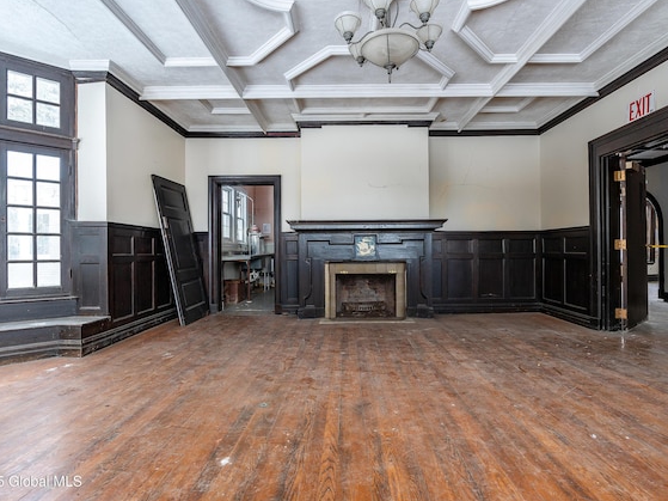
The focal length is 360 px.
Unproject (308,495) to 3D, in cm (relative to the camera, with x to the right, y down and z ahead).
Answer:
(-10, 99, 144)

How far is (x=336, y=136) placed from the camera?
5.49 meters

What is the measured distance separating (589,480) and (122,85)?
526 cm

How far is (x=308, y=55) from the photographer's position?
3.76m

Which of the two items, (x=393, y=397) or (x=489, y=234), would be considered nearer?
(x=393, y=397)

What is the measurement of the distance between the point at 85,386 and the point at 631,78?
602cm

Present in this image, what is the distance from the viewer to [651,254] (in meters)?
10.2

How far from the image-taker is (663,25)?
3163mm

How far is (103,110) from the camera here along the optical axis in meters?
3.90

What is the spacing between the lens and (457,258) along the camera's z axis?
18.6 feet

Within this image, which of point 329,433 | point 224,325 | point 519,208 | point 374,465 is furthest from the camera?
point 519,208

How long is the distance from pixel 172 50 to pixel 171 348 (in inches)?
119

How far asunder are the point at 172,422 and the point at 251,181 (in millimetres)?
4366

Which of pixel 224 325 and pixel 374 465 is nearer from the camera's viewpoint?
pixel 374 465

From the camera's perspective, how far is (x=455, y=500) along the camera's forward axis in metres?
1.39

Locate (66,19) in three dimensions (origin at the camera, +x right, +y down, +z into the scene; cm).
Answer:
(-228, -197, 309)

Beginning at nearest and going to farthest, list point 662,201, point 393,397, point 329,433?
point 329,433, point 393,397, point 662,201

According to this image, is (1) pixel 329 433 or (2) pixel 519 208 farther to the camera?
(2) pixel 519 208

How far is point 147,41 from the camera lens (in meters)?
3.43

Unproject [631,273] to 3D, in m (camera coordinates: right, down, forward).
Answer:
(3.79, 0.29, 4.42)

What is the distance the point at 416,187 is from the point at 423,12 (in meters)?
3.23

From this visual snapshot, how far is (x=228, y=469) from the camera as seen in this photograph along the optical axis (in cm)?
163

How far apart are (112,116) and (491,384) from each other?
15.2ft
